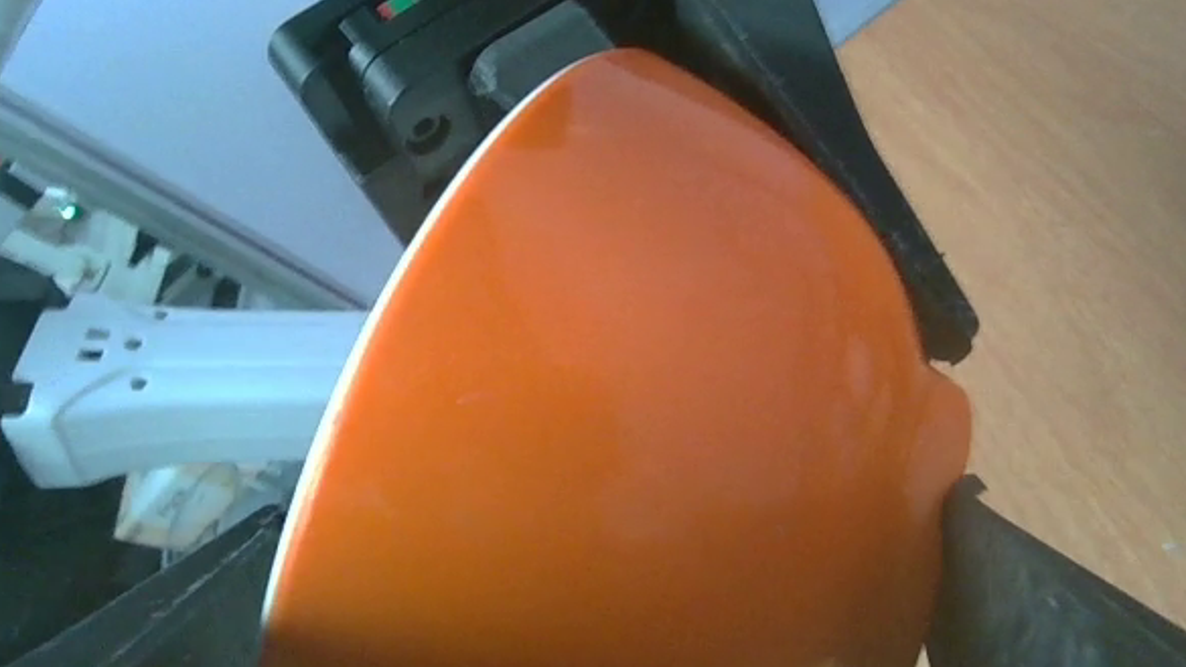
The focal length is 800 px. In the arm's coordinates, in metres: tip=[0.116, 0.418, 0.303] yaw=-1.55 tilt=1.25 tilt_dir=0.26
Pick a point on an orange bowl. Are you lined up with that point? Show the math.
Orange bowl: pixel (643, 445)
Where the gripper would land, going straight down: (618, 544)
Error right in the image ~ 0.019 m
Error up in the image ~ -0.001 m
Image right, in the arm's axes = (cos(yaw), sin(yaw)) = (cos(-1.55), sin(-1.55)) = (0.021, -1.000)
Image up, in the arm's axes = (-sin(yaw), cos(yaw)) = (1.000, 0.021)
Move = error right * image right + error up * image up = 0.019 * (0.021, -1.000) + (-0.001) * (1.000, 0.021) = (-0.001, -0.019) m
Target = tip + move = (0.116, 0.418) + (-0.001, -0.019) = (0.115, 0.399) m
Length of the move = sqrt((-0.001)**2 + (-0.019)**2) = 0.019 m
Lined up (within 0.02 m)? 0.019 < 0.02, so yes
